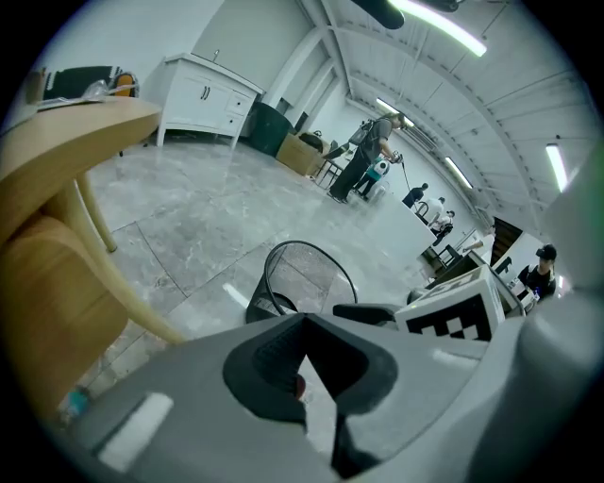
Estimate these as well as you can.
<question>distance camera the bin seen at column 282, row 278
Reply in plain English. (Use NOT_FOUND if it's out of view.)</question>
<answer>It's 17.4 in away.</answer>
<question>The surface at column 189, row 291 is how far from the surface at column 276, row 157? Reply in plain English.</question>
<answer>The distance is about 90.8 in.</answer>
